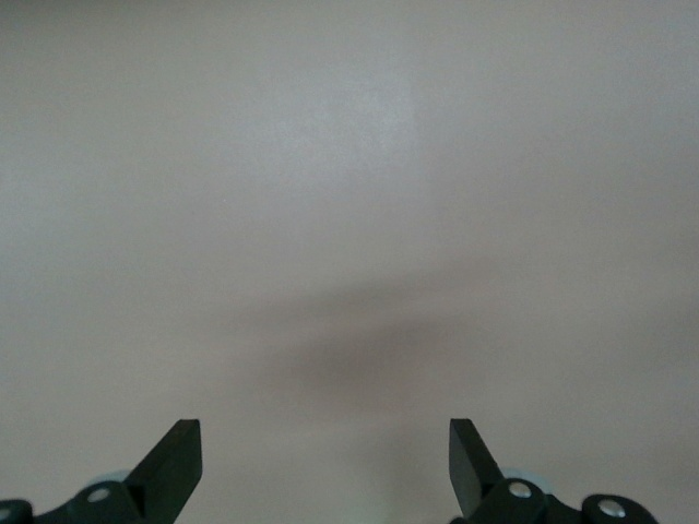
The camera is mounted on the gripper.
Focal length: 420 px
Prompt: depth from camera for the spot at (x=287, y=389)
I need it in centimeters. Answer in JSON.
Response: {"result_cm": 61.6}

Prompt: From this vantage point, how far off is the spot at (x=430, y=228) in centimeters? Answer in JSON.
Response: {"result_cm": 57.4}

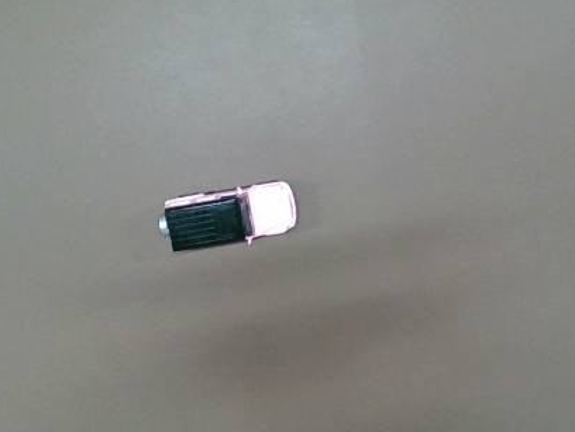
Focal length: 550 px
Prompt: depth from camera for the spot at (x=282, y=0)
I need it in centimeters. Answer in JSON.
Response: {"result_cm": 53.4}

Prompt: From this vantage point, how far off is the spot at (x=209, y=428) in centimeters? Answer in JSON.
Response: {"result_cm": 59.8}

